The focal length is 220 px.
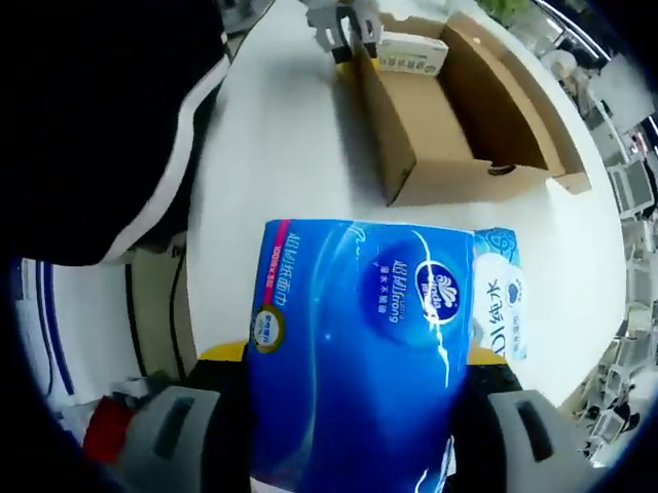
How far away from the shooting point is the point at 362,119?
0.225m

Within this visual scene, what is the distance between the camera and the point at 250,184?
20.8cm

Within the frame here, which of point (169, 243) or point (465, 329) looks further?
point (169, 243)

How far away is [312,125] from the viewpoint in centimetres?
22.1

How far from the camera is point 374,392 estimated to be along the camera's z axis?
6.3 centimetres

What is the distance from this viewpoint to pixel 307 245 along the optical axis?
0.258 feet

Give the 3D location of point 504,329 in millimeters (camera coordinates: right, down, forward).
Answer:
(125, 61, 127)

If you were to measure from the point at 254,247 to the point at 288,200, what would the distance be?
0.057 metres

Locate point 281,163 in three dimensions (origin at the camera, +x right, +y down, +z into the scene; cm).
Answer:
(-6.7, -9.4, 21.2)

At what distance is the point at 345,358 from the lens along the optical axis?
0.219ft

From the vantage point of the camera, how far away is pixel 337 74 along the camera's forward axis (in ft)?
0.779

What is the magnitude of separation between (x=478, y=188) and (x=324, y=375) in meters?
0.195

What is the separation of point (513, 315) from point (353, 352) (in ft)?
0.488

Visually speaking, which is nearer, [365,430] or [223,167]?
[365,430]

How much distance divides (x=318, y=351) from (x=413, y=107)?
29.4 centimetres

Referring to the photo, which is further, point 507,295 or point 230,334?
point 230,334

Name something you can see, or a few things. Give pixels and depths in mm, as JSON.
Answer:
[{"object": "blue soft tissue pack", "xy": [360, 329], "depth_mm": 69}, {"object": "white table", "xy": [278, 154], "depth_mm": 214}, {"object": "shoe box", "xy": [431, 113], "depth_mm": 228}]

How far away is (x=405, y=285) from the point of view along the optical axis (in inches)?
2.88
